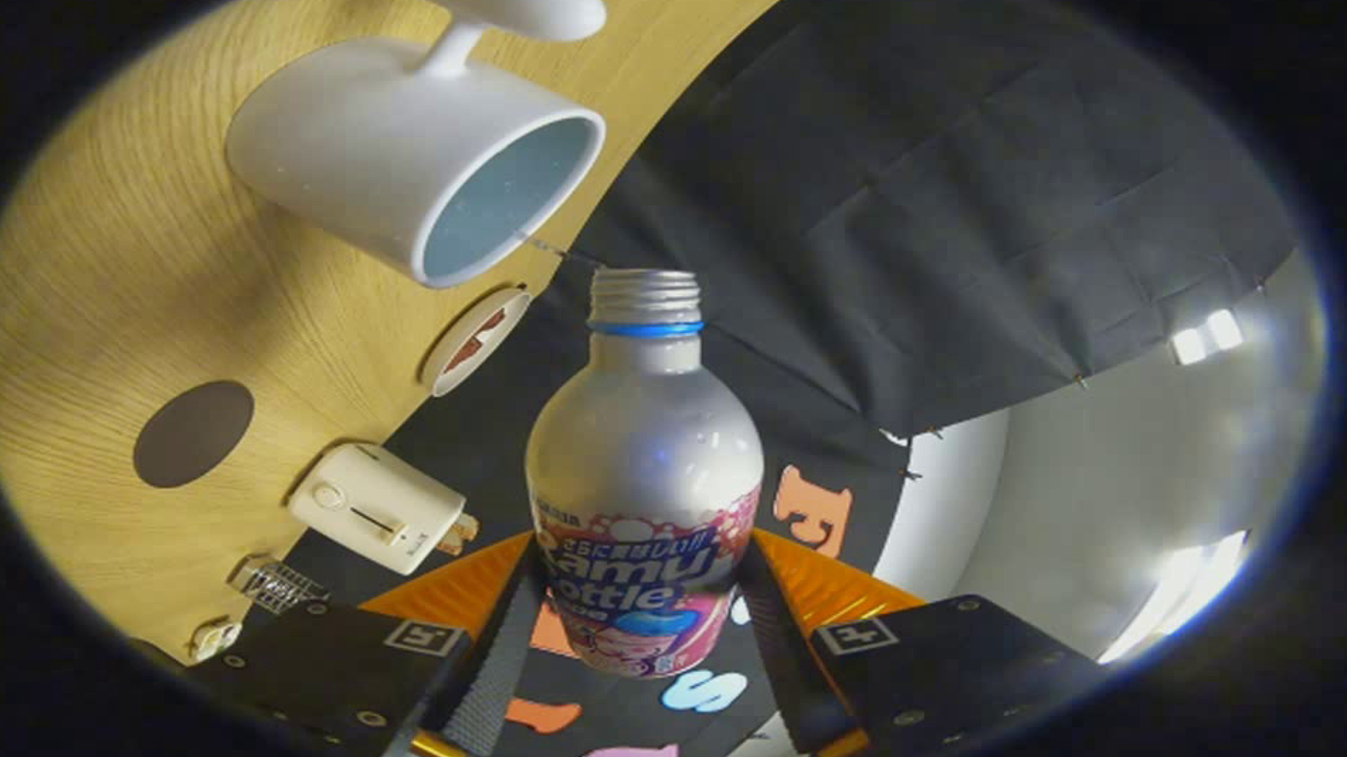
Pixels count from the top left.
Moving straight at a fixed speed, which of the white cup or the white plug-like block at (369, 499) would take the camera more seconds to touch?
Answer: the white plug-like block
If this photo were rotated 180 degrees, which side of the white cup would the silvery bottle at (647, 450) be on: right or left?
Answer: left
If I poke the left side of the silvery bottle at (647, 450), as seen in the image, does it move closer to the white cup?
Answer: no
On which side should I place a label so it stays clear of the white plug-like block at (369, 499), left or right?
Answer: right
